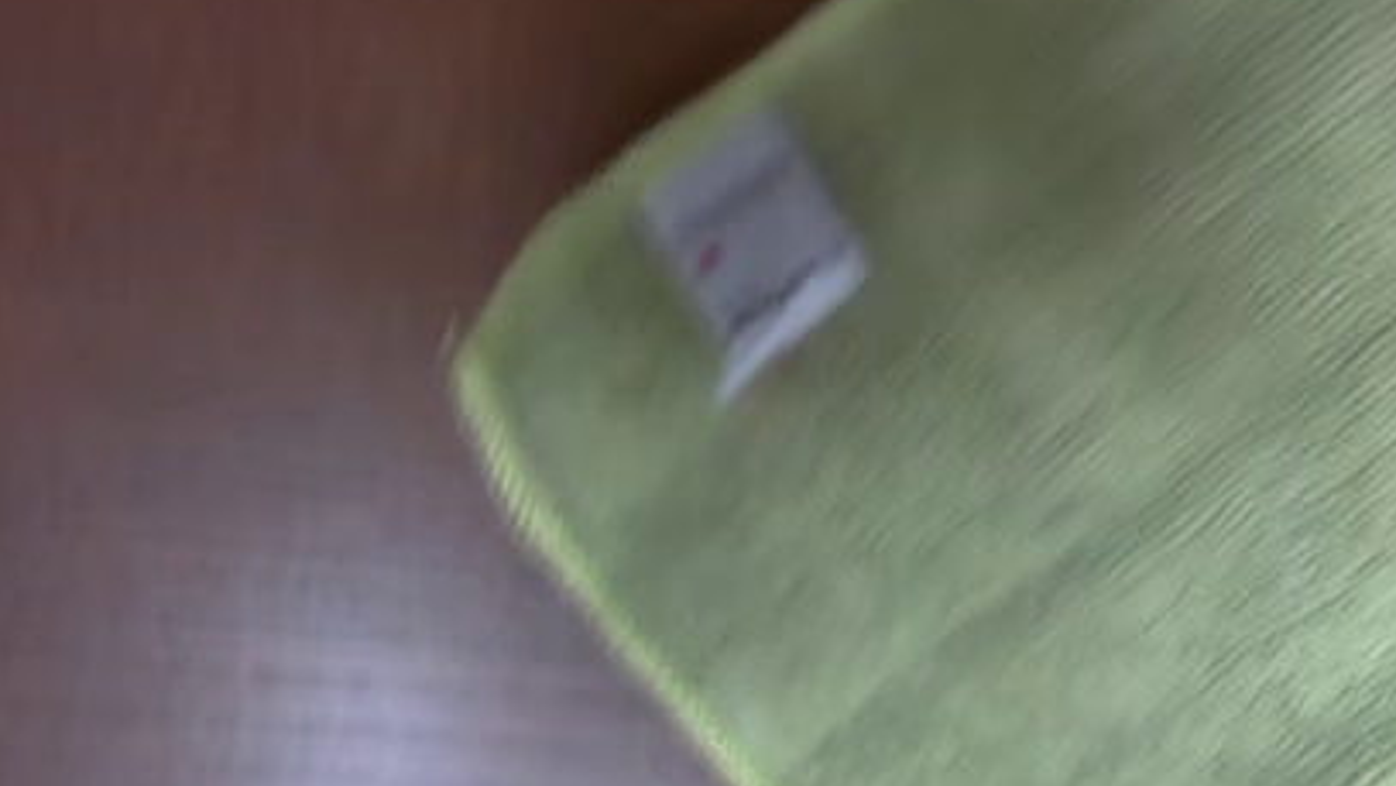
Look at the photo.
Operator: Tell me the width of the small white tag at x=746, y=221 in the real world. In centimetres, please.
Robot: 2.2 cm
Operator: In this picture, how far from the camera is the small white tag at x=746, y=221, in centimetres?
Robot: 15.0 cm
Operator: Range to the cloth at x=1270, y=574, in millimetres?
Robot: 169 mm
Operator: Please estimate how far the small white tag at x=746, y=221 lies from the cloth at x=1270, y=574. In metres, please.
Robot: 0.094 m
